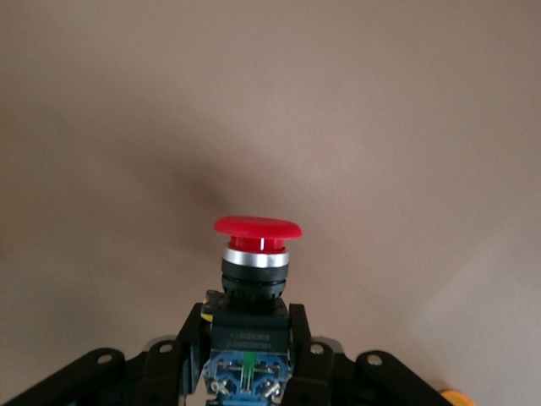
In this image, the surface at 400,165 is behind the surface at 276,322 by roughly 0.178 metres.
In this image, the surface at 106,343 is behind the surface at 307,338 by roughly 0.214 metres.
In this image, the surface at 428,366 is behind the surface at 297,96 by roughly 0.063 metres.
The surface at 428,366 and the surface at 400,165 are 0.230 metres apart.
